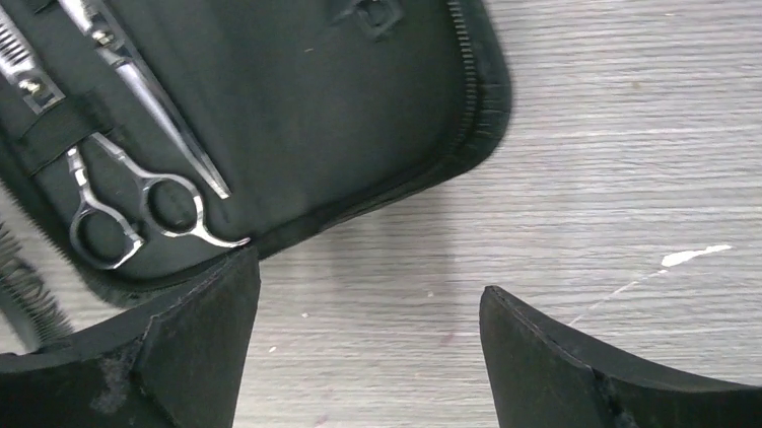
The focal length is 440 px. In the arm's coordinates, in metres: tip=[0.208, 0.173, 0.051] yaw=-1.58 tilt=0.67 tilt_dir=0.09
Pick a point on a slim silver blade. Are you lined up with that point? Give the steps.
Slim silver blade: pixel (28, 76)
Going straight down, the gripper lands at: (374, 263)
Offset right in the image ~ -0.132 m
Offset up in the image ~ 0.075 m
Image right, in the arm's axes = (cos(yaw), sin(yaw)) = (cos(-1.58), sin(-1.58)) = (-0.009, -1.000)
Image up, in the arm's axes = (-sin(yaw), cos(yaw)) = (1.000, -0.009)
Move = offset right * image right + offset up * image up = -0.132 * (-0.009, -1.000) + 0.075 * (1.000, -0.009) = (0.076, 0.131) m
Goal = tip + move = (0.208, 0.173) + (0.076, 0.131) = (0.284, 0.304) m
Length of the move = sqrt(0.076**2 + 0.131**2) = 0.151 m
Lined up (within 0.02 m)? 0.151 >= 0.02, so no
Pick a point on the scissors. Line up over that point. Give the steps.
Scissors: pixel (148, 180)
Going straight down, the gripper lands at: (374, 263)
Offset right in the image ~ -0.089 m
Offset up in the image ~ 0.035 m
Image right, in the arm's axes = (cos(yaw), sin(yaw)) = (cos(-1.58), sin(-1.58)) = (-0.009, -1.000)
Image up, in the arm's axes = (-sin(yaw), cos(yaw)) = (1.000, -0.009)
Move = offset right * image right + offset up * image up = -0.089 * (-0.009, -1.000) + 0.035 * (1.000, -0.009) = (0.036, 0.089) m
Goal = tip + move = (0.208, 0.173) + (0.036, 0.089) = (0.244, 0.262) m
Length of the move = sqrt(0.036**2 + 0.089**2) = 0.096 m
Lined up already (within 0.02 m)? 0.096 >= 0.02, so no
